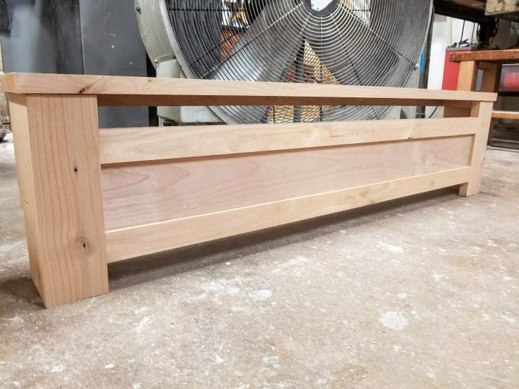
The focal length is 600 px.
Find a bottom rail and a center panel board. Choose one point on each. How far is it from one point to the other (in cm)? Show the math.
Bottom rail: at (267, 215), depth ≈ 170.0 cm
Center panel board: at (266, 177), depth ≈ 169.0 cm
Offset across the image ≈ 10.5 cm
Depth offset = 170.0 - 169.0 = 1.0 cm
Distance = √(offset across the image² + depth offset²) = √(10.5² + 1.0²) = 10.5 cm
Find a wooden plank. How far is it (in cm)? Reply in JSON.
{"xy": [264, 137], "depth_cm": 163.7}
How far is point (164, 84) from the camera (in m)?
1.417
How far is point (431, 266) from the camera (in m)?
1.669
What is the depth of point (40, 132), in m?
1.327
